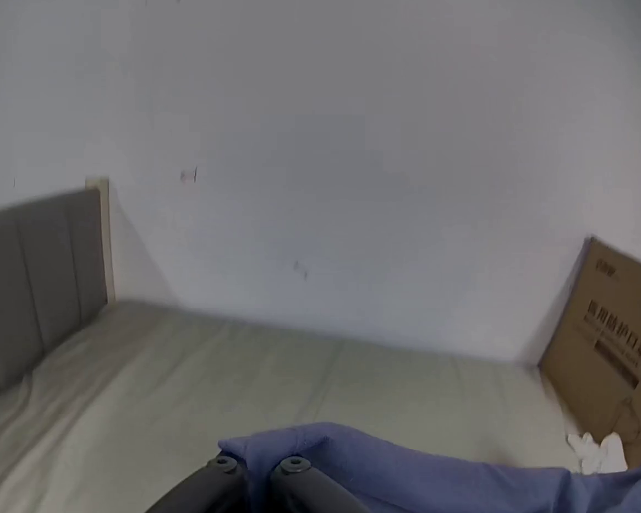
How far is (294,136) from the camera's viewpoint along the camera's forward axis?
76.0cm

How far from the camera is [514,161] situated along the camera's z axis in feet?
2.51

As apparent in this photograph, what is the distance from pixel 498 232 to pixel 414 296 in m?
0.32

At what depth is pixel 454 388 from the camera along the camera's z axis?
72.3 centimetres

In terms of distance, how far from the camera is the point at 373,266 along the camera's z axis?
85.0 cm

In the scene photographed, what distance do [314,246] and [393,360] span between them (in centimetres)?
37.1

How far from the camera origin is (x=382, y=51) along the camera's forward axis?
69.8 centimetres

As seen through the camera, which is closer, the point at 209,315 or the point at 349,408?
the point at 349,408

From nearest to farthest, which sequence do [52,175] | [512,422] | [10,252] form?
[10,252] → [512,422] → [52,175]

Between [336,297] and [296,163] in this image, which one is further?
[336,297]

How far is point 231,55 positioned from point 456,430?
103.4 centimetres

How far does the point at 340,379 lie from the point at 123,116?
917 millimetres

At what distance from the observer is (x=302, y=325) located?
896 millimetres

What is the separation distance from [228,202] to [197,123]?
23.4cm

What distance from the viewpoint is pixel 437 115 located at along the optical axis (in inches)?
29.20

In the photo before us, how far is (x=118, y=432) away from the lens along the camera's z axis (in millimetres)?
380

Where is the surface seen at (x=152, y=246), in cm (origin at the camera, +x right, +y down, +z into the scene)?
(-48.8, -4.3, 83.0)

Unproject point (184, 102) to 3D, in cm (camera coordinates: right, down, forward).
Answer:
(-33.7, -42.8, 72.4)

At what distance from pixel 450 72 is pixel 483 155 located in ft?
0.76

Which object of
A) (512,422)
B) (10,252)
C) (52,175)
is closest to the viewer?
(10,252)

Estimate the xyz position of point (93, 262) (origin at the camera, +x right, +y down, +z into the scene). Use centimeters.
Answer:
(-62.7, -0.4, 71.5)

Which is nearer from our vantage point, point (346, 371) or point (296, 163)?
point (346, 371)

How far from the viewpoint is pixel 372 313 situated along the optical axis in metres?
0.89
